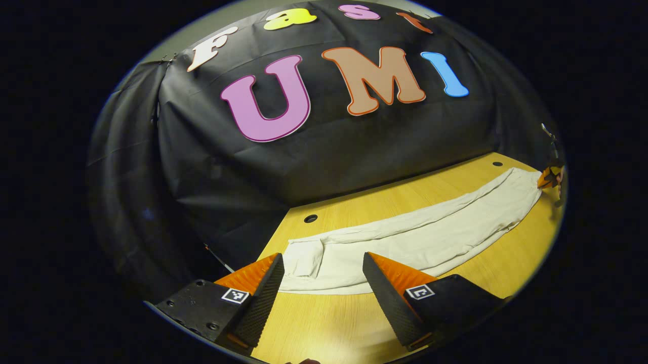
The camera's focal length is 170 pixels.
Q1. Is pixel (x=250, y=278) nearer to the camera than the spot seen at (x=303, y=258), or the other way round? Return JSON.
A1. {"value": "pixel (x=250, y=278)"}

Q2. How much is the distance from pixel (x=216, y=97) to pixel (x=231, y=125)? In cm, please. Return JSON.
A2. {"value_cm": 14.5}

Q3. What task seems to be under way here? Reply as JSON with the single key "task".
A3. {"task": "folding a garment"}

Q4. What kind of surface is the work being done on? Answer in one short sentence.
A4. It is being done on a light wooden table.

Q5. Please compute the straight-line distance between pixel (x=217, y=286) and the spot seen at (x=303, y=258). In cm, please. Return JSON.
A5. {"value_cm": 31.9}

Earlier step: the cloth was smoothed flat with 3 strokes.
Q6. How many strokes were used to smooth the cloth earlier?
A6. 3 strokes

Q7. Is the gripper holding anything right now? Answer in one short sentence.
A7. No, its jaws are open and nothing is gripped between them.

